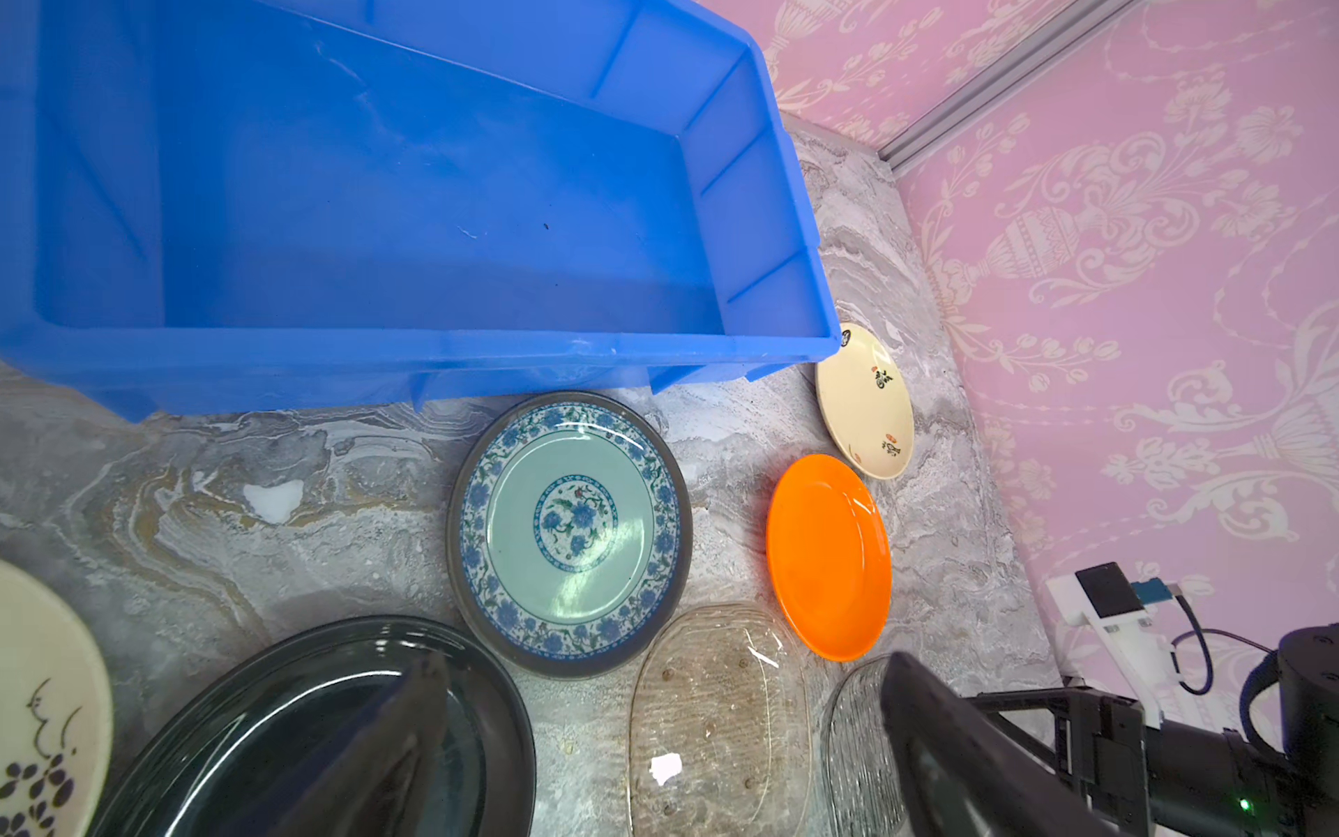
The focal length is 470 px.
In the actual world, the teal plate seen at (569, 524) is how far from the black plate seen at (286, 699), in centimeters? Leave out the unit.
14.0
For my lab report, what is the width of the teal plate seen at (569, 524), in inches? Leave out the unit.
5.8
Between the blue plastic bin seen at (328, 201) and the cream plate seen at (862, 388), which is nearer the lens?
blue plastic bin
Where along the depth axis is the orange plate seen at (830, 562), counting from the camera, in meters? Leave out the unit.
0.398
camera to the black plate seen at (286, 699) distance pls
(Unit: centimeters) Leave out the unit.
18.5
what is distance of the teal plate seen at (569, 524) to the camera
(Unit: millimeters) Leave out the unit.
280
